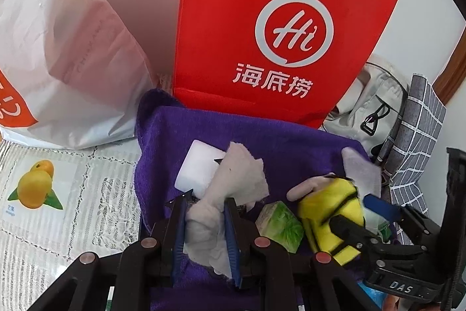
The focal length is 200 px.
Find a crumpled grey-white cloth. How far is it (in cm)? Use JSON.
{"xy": [240, 174], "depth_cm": 12.9}
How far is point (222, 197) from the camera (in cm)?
12.3
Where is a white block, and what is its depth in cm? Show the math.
Pixel: (199, 167)
Edges: (188, 190), (210, 145)
Apparent size = √((210 - 188)² + (190 - 145)²) = 50 px
Actual size ≈ 5.0 cm
Distance = focal length · actual size / apparent size = 200 · 5.0 / 50 = 20.0 cm
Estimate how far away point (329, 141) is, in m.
0.268
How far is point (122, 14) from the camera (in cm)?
20.9
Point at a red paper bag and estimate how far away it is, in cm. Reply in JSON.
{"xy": [273, 22], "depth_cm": 15.2}
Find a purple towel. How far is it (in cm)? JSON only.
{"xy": [273, 134], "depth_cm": 25.6}
